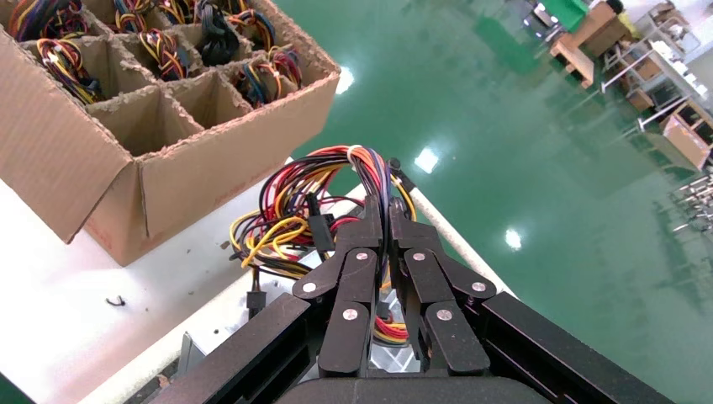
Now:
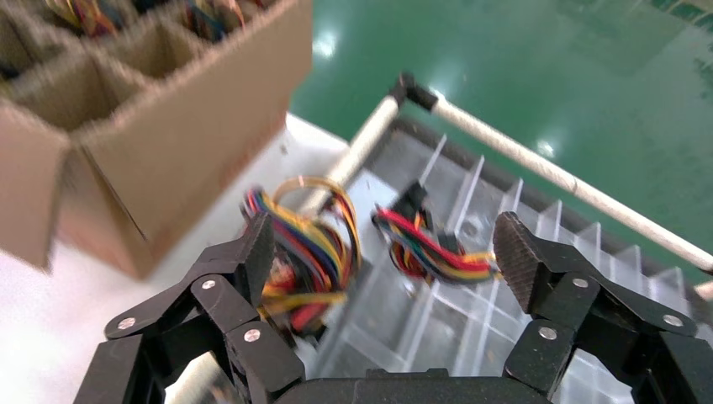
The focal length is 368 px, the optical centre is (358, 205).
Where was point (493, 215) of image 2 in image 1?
hidden
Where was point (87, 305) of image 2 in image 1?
[70, 273]
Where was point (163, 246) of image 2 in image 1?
[153, 241]
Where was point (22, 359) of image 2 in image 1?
[0, 305]
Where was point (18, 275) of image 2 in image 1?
[20, 230]
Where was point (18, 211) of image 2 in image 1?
[68, 193]
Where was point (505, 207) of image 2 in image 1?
hidden
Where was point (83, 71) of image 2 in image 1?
[149, 97]
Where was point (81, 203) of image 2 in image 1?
[111, 196]
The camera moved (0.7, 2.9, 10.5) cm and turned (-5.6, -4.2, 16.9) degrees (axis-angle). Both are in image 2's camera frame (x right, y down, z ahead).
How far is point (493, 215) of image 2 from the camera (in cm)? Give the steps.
In image 1: hidden, so can't triangulate
Depth by eye ≈ 61.5 cm
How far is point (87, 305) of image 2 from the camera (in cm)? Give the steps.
In image 1: (70, 273)
Lens distortion: small
Without the rotation = (70, 273) rotated by (5.6, 4.2, -16.9) degrees = (141, 305)
Shift in x = 141 - 87 = 54 px
Pixels from centre = 141 - 358 = -217 px
Depth = (focal length × move right - pixels from centre × move ahead) / shift = (368 × 0.7 - (-217) × 10.5) / 54 = (257.6 - (-2278.5)) / 54 = 2536.1 / 54 = 47.0 cm
